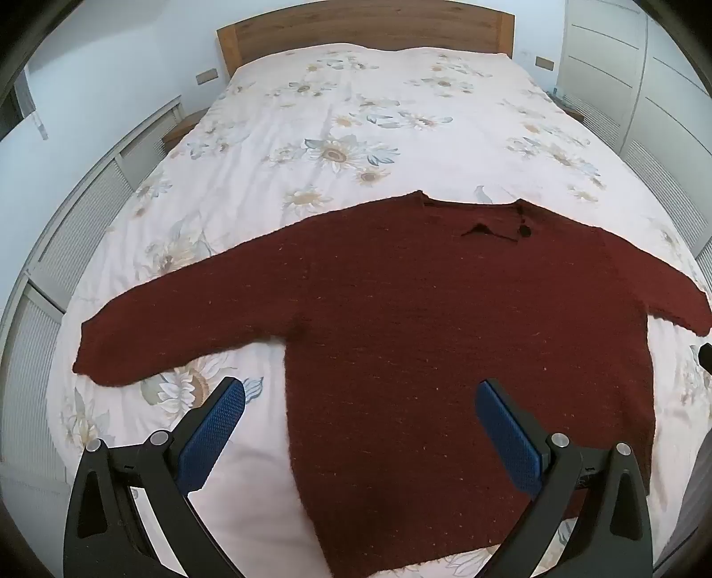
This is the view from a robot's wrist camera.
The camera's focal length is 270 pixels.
Not the pixel distance, the real one: how far is the dark red sweater located at 423,320 from the bed located at 337,116?
A. 121.1 centimeters
B. 473.7 centimeters
C. 239.5 centimeters
D. 61.2 centimeters
Answer:
D.
Estimate the camera's range to the bed located at 337,116.
A. 95.5 centimeters
B. 59.5 centimeters
C. 23.2 centimeters
D. 37.1 centimeters
Answer:
B.
Give the depth of the dark red sweater located at 423,320 relative to the camera.
A. 130.0 centimeters
B. 45.7 centimeters
C. 27.1 centimeters
D. 77.1 centimeters
Answer:
C.
How far do you reckon the point at 378,360 is from the point at 132,352?
A. 51.6 centimeters
B. 31.9 centimeters
C. 19.8 centimeters
Answer:
B.
The point at 368,136 is how far from the point at 322,149?
A. 15.1 centimeters
B. 10.6 centimeters
C. 21.4 centimeters
Answer:
B.
For this image, determine the depth of the point at 519,454.
A. 3.0 centimeters
B. 7.0 centimeters
C. 4.6 centimeters
D. 10.7 centimeters
Answer:
B.
